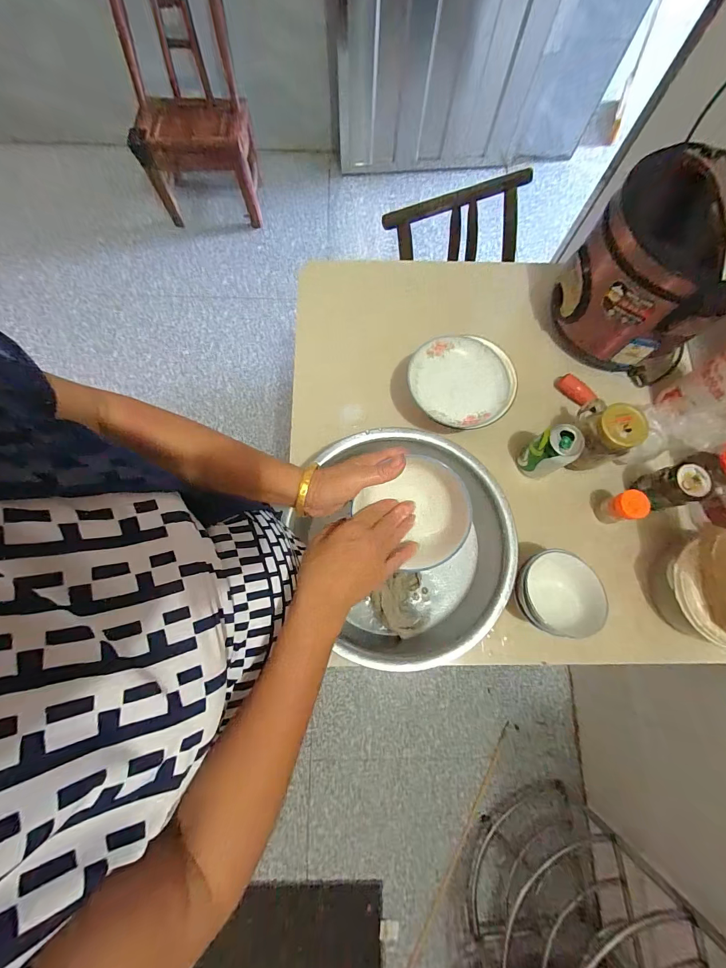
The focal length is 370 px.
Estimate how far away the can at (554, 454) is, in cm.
63.9
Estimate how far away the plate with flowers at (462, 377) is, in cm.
64.8
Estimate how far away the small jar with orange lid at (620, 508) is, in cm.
63.3
